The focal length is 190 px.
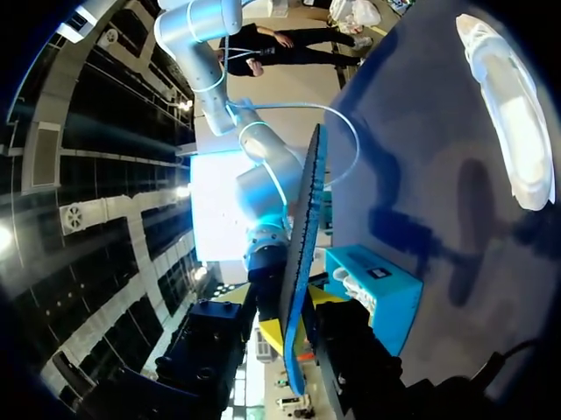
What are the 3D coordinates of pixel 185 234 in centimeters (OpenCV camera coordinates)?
(-327.3, 70.0, 589.8)

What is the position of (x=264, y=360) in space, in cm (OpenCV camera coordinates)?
(-24.0, 241.4, 233.7)

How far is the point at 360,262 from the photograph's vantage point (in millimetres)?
486

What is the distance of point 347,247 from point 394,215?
0.826ft

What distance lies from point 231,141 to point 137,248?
382.0 centimetres

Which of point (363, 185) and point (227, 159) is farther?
point (227, 159)

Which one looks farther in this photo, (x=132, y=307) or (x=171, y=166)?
(x=171, y=166)

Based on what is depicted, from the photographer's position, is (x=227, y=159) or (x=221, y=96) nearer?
(x=221, y=96)

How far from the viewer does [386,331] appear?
310 mm

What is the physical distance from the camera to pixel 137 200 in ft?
11.990

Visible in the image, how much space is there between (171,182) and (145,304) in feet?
12.274

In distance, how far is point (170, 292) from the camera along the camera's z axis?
470.5cm

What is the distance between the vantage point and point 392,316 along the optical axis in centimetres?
30.5

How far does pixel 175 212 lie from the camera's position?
5.373 m

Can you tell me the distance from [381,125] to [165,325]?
629.3 cm

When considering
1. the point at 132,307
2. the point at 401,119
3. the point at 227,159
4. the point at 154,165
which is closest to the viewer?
the point at 401,119

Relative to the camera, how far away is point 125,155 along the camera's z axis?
3.123 m

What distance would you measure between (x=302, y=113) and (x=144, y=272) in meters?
4.961

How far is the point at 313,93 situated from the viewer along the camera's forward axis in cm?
184.0

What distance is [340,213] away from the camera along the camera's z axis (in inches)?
32.91

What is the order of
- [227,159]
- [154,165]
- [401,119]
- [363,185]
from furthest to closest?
[154,165] → [227,159] → [363,185] → [401,119]

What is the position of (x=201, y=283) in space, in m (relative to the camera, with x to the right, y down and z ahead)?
(-3.155, 2.840, 6.696)

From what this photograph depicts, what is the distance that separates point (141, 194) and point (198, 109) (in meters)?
3.366
